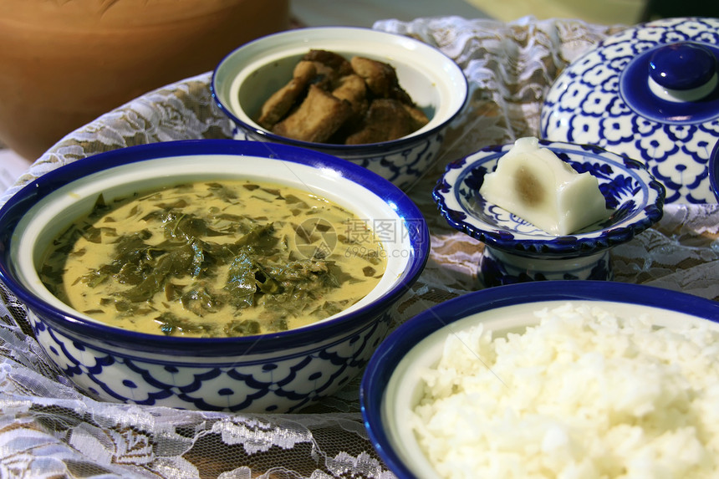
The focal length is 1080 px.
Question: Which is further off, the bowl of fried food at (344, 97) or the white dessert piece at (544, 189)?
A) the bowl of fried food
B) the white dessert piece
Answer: A) the bowl of fried food

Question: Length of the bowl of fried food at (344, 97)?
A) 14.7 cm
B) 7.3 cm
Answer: A) 14.7 cm

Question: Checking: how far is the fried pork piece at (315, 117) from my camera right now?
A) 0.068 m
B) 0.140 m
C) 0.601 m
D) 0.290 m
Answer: C) 0.601 m

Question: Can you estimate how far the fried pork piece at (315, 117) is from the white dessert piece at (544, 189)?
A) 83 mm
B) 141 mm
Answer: B) 141 mm

